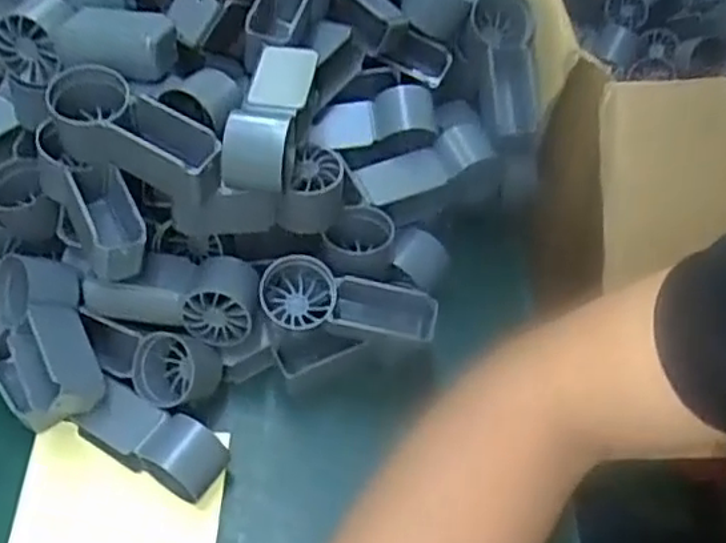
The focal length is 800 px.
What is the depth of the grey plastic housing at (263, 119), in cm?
41.7
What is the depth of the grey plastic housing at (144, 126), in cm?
40.7
